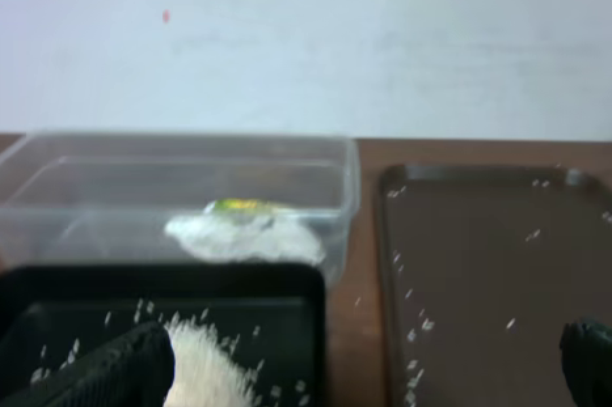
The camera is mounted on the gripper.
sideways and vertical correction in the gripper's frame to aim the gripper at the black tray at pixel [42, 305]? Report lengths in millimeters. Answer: left by 276 millimeters, down by 173 millimeters
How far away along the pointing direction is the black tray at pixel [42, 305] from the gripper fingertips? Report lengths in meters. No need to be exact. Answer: 0.21 meters
